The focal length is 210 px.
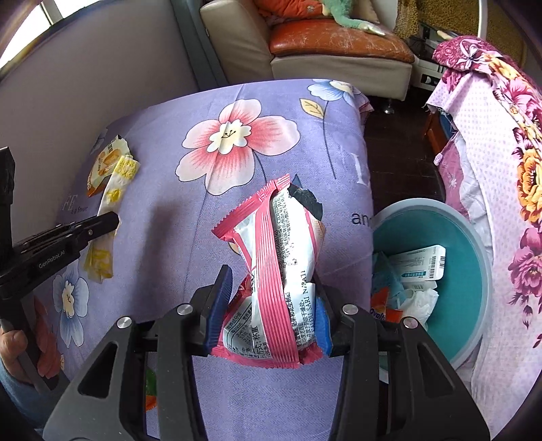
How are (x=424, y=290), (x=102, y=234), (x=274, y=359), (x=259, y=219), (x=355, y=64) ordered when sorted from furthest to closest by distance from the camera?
(x=355, y=64), (x=424, y=290), (x=102, y=234), (x=259, y=219), (x=274, y=359)

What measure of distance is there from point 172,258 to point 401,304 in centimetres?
30.7

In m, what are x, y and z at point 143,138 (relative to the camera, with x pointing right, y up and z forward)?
(-0.233, 0.150, 0.318)

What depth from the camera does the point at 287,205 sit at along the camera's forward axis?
0.111 meters

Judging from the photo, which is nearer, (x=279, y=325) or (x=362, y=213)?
(x=279, y=325)

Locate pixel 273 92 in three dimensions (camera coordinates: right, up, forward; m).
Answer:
(0.009, 0.198, 0.285)

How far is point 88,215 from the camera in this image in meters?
0.268

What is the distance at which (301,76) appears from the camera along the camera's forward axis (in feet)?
2.462

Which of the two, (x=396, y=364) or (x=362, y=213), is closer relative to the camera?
(x=396, y=364)

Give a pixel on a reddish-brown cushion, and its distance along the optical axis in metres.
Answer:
(339, 48), 0.583 metres

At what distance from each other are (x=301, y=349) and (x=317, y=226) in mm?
64

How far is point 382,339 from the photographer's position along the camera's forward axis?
0.201ft

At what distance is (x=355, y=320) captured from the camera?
6.7 centimetres

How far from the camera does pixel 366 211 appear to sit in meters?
0.176

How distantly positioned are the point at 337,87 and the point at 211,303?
333 millimetres

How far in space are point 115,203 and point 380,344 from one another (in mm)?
228

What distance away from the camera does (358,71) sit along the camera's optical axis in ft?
2.157

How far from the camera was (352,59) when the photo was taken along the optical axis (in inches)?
24.10
